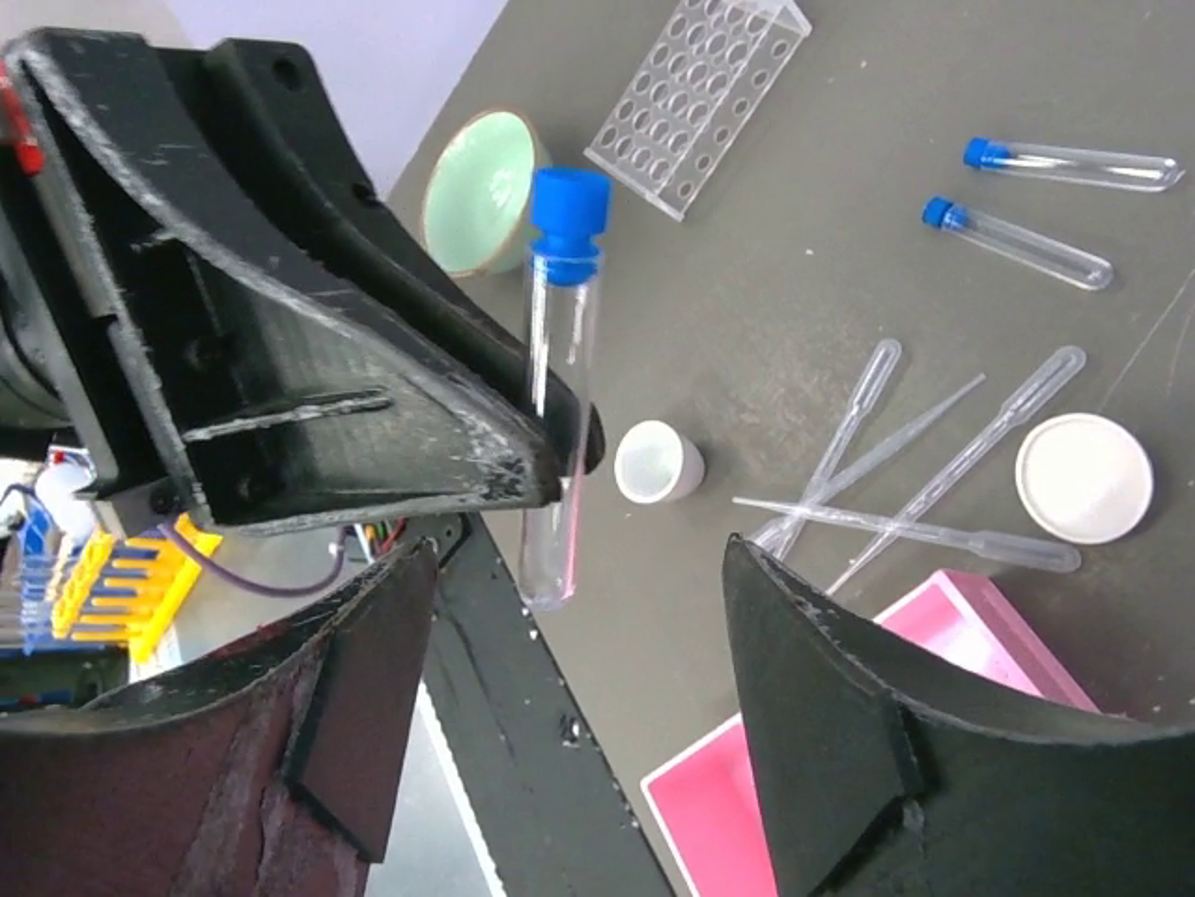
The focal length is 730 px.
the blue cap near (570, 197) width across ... 11mm
